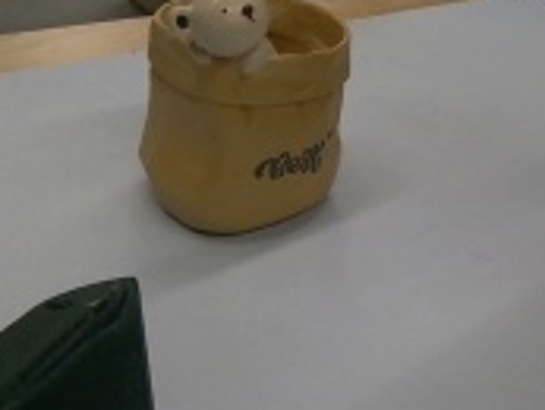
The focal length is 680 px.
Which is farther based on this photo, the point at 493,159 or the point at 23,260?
the point at 493,159

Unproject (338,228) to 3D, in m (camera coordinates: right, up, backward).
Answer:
(0.030, -0.011, -0.303)

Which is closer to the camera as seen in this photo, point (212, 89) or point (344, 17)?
point (212, 89)

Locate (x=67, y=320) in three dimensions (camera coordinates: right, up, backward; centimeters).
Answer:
(-2.2, -1.3, -8.0)

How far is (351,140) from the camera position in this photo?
1.212ft

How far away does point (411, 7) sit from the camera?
2.012 ft

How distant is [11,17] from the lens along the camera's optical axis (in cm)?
196.9

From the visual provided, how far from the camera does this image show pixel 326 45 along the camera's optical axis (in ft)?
0.982

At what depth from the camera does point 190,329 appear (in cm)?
24.7

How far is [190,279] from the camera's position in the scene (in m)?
0.269

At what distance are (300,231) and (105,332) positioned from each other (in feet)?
0.718

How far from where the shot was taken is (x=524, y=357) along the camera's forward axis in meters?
0.241

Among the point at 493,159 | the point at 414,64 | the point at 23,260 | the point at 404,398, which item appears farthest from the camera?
the point at 414,64

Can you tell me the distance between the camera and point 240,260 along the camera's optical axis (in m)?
0.280

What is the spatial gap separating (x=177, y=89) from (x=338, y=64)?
0.203 feet

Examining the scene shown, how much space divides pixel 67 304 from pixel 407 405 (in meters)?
0.163

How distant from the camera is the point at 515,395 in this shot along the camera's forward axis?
0.225 metres

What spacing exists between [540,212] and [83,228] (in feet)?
0.689

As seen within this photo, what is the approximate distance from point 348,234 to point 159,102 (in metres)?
0.094

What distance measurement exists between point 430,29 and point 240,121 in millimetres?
312

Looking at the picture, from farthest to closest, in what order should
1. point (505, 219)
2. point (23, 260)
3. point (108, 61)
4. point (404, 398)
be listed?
point (108, 61), point (505, 219), point (23, 260), point (404, 398)

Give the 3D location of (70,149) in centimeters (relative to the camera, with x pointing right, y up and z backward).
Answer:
(-9.1, 2.5, -34.0)

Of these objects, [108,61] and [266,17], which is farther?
[108,61]
